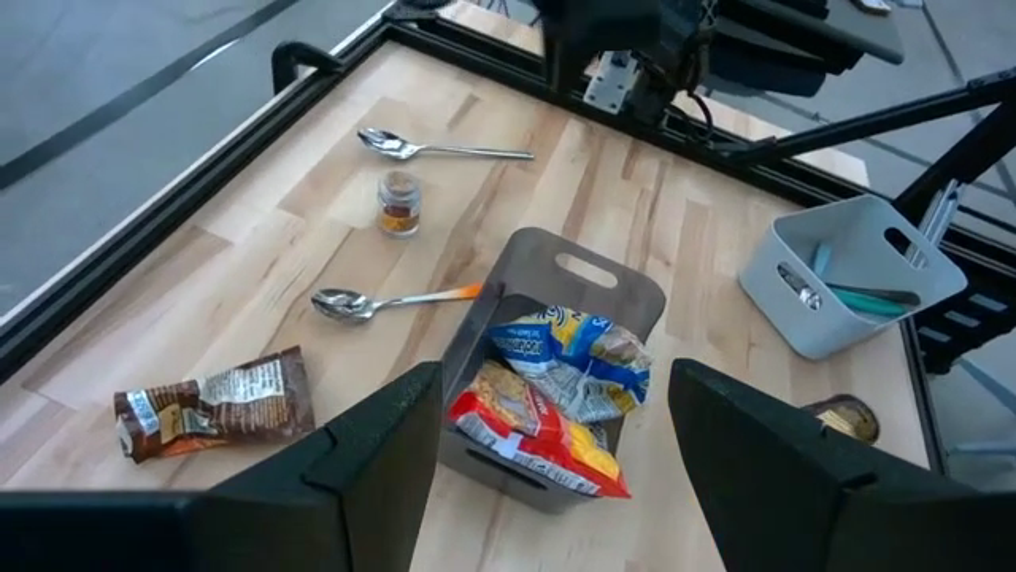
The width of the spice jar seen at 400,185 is 4cm.
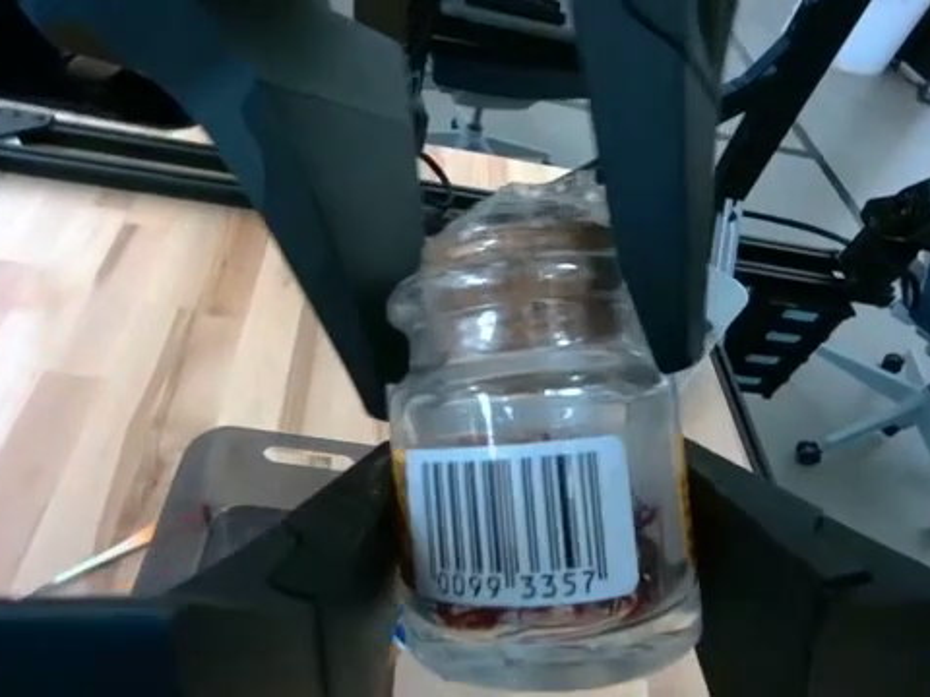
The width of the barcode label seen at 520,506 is 2cm.
